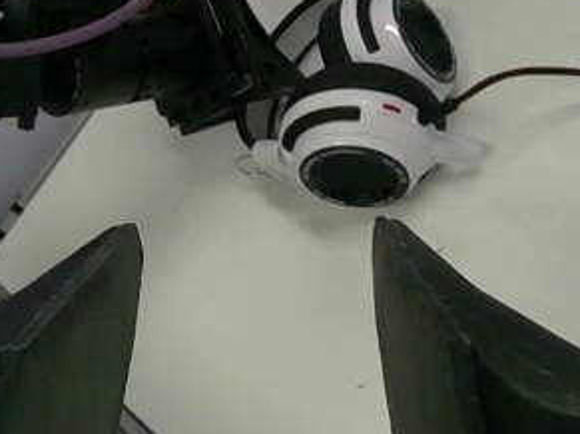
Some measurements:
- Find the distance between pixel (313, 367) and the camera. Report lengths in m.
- About 0.488m.
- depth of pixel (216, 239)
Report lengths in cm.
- About 58.8cm.
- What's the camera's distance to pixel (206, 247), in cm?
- About 59.1cm.
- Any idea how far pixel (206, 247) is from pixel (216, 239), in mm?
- About 10mm.
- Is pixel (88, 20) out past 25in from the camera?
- Nope.
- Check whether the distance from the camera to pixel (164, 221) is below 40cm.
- Nope.
